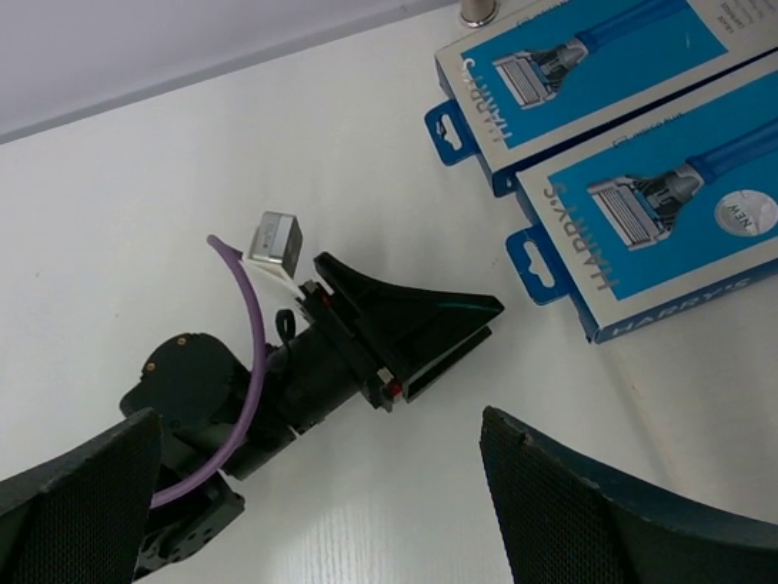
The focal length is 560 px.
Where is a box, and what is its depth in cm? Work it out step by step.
Position in the image: (658, 213)
Endpoints: (632, 122), (713, 297)
Span in the image = sqrt((713 - 632)**2 + (297 - 122)**2) = 193 px
Real span ~ 11.4 cm
Distance = focal length * real span / span in the image = 560 * 11.4 / 193 = 33.1 cm
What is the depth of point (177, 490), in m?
0.32
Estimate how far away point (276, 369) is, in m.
0.36
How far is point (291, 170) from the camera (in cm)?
53.9
